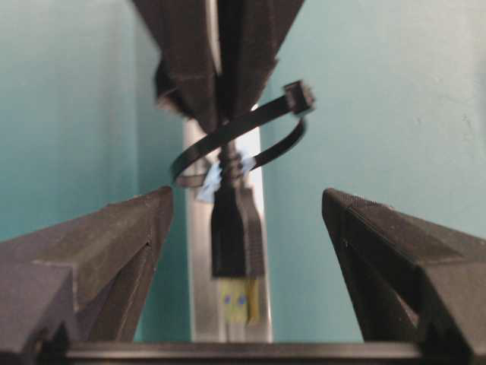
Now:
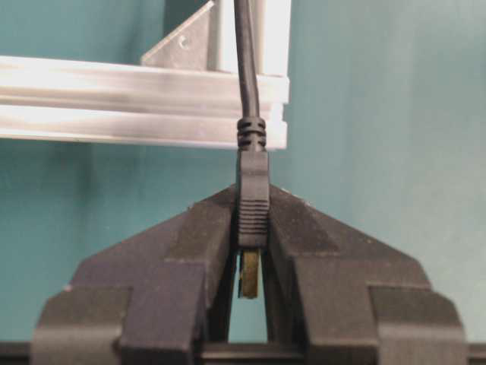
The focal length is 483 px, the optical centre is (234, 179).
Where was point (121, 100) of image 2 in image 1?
out of view
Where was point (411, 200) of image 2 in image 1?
out of view
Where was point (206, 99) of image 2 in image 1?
out of view
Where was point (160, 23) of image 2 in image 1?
out of view
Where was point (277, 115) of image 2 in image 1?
out of view
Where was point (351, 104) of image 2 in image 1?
out of view
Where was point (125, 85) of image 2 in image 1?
out of view
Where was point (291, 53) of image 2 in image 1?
out of view
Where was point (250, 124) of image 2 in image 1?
moved
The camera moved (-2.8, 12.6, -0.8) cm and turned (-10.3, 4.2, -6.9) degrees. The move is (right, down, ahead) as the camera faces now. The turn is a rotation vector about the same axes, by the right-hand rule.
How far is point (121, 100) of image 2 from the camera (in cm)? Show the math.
Match in image 1: out of view, so can't triangulate
Depth ≈ 18.8 cm
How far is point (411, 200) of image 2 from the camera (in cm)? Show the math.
Match in image 1: out of view, so can't triangulate
Depth ≈ 23.6 cm
